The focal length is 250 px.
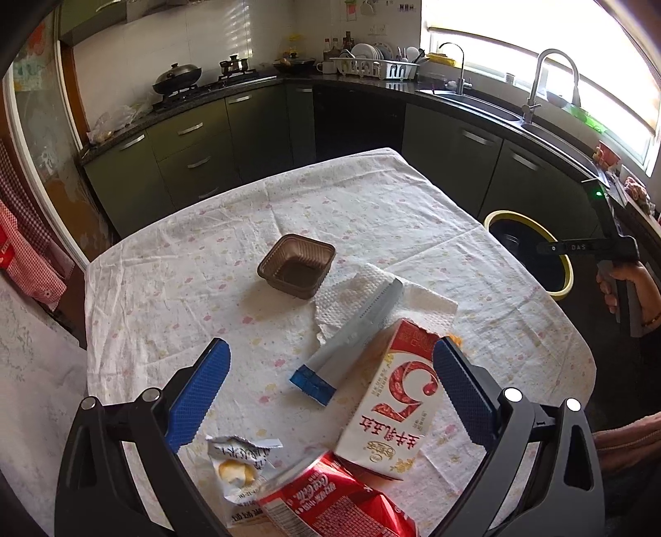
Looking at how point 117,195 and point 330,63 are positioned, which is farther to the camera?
point 330,63

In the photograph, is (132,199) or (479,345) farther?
(132,199)

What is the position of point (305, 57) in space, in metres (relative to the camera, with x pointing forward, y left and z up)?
(1.344, 0.165, 1.558)

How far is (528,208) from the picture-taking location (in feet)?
2.055

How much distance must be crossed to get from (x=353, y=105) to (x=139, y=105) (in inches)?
52.66

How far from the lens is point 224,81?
3.795 feet

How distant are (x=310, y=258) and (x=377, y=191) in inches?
7.36

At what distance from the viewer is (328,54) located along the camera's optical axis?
121.7cm

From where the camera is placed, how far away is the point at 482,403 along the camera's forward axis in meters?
0.064

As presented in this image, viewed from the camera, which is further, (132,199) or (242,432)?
(132,199)

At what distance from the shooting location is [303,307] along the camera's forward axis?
0.859 ft

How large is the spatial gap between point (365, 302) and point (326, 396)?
0.304 ft

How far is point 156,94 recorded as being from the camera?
3.479 feet

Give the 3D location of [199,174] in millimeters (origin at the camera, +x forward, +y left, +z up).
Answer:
(1269, 752, 575)

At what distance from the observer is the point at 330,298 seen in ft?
0.863

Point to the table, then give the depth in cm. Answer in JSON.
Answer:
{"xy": [372, 207], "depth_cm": 37.2}

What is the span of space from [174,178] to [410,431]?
5.029 feet

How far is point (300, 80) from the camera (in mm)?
1113
